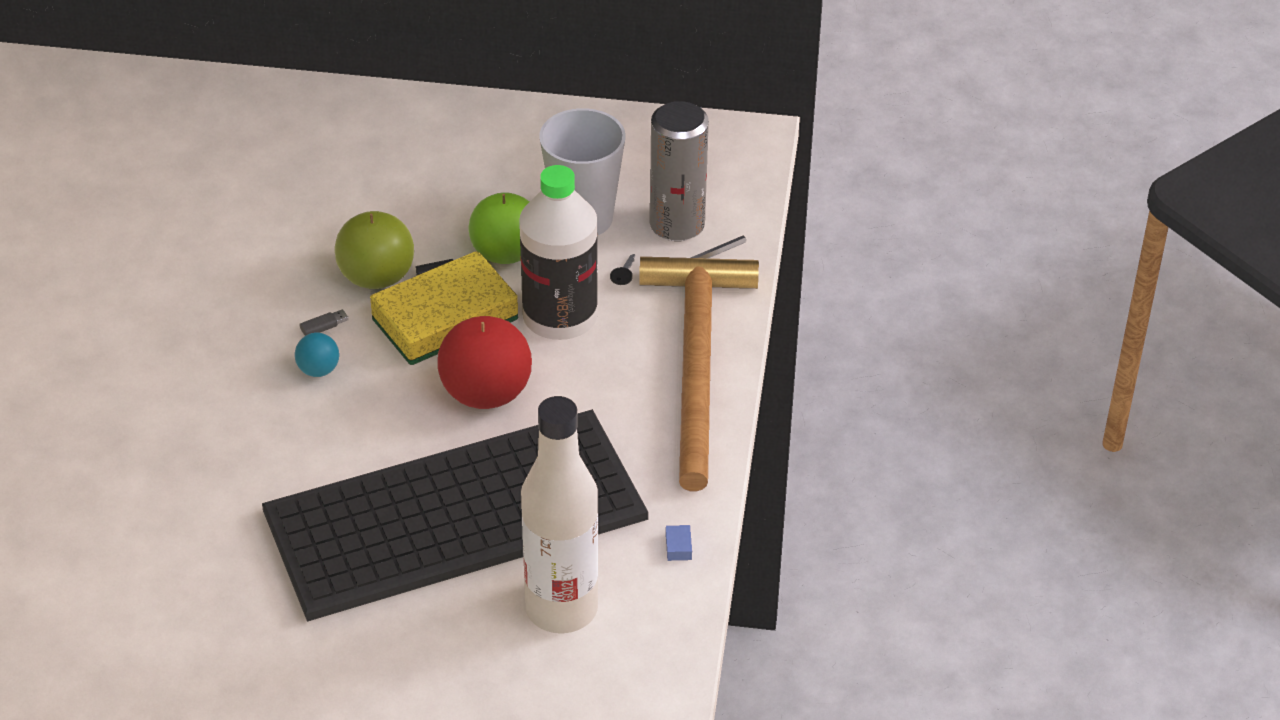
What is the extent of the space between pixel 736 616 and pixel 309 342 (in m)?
1.135

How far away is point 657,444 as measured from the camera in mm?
2194

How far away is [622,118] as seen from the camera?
2511 millimetres

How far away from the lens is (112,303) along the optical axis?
2.315 meters

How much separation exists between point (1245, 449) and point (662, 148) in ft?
4.780

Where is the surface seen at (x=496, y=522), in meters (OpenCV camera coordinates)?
(-0.120, 0.136, 2.106)

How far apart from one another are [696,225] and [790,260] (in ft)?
1.386

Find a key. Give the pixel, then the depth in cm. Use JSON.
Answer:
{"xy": [623, 272], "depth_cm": 234.5}

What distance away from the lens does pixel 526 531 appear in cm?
197.7

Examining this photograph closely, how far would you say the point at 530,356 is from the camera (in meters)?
2.204

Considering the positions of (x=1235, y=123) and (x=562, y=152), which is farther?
(x=1235, y=123)

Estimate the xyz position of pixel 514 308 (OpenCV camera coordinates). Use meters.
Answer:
(-0.115, -0.047, 2.290)

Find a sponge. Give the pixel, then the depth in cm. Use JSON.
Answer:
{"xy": [441, 304], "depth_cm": 227.3}

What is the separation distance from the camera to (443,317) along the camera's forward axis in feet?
7.419

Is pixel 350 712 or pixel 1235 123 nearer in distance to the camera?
pixel 350 712

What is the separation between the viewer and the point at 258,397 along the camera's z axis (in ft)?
7.318

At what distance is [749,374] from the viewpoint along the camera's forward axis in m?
2.256

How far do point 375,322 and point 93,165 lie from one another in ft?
1.202

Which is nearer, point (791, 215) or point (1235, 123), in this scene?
point (791, 215)
